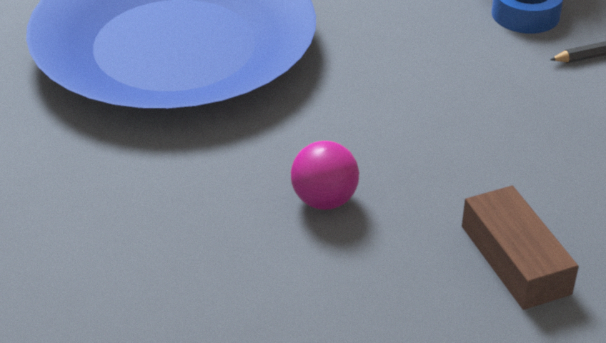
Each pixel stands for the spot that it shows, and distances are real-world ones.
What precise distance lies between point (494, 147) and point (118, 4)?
0.298 meters

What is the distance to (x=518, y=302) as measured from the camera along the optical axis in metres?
0.602

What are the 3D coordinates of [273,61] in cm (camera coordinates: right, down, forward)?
(-2.0, -7.3, 74.9)

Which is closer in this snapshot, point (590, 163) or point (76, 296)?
point (76, 296)

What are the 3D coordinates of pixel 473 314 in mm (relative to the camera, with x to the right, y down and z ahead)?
(90, 76, 597)

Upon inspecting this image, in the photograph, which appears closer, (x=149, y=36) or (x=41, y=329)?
(x=41, y=329)

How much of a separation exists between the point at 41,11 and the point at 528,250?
0.385 m

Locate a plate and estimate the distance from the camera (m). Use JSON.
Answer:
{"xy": [168, 47], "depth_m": 0.780}

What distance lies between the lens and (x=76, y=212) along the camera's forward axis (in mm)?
658

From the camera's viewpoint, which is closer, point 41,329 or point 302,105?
point 41,329

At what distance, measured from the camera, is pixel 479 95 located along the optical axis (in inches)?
29.30

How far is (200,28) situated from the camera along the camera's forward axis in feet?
2.618

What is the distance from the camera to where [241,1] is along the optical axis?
2.683 ft

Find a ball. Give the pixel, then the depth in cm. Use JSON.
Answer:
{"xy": [324, 175], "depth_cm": 63.3}

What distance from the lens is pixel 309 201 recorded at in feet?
2.113

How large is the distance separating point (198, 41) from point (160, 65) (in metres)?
0.038

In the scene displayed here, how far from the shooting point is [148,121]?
2.375 ft

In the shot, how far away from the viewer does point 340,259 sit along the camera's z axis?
2.062ft

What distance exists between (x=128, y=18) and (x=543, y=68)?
295 millimetres
